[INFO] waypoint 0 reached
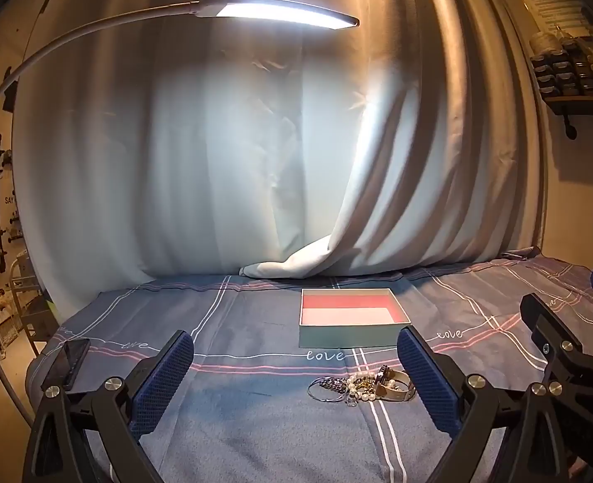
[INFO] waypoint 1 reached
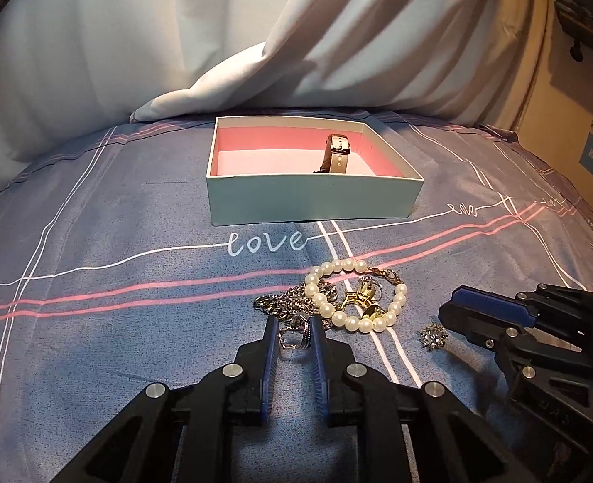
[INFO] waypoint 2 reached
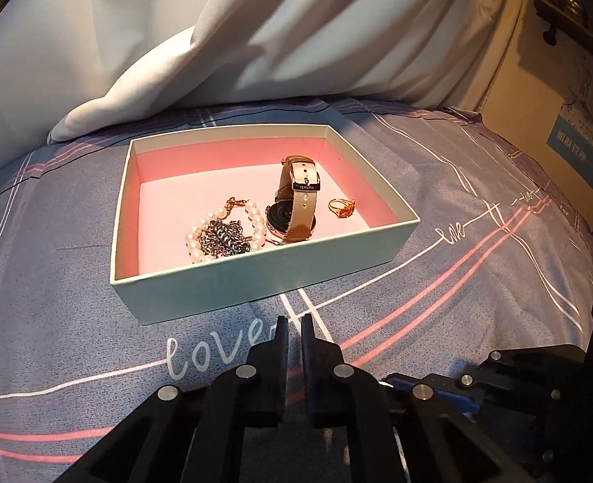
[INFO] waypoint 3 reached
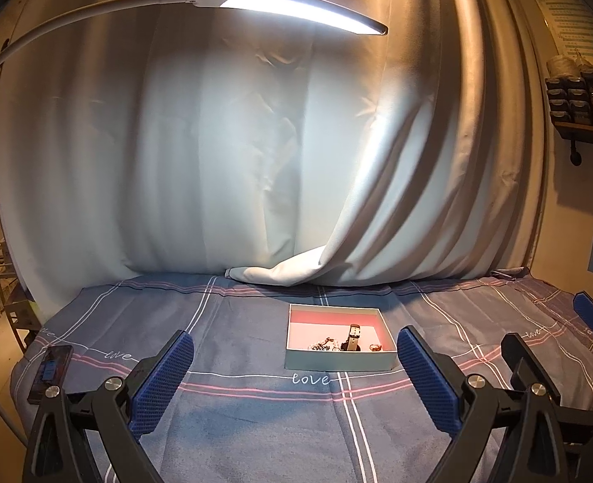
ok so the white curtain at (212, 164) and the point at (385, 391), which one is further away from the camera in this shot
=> the white curtain at (212, 164)
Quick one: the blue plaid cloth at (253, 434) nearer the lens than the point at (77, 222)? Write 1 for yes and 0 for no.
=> 1
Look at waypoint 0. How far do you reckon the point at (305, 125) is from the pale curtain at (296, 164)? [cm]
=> about 9.9 cm
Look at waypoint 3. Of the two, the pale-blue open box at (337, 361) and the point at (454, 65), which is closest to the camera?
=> the pale-blue open box at (337, 361)
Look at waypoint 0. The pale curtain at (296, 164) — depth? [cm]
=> about 60.6 cm
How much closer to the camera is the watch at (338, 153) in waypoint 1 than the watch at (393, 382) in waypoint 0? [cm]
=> 7.1 cm
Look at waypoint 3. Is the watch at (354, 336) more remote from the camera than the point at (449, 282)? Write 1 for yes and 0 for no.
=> 0
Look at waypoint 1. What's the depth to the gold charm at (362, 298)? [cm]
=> about 17.1 cm
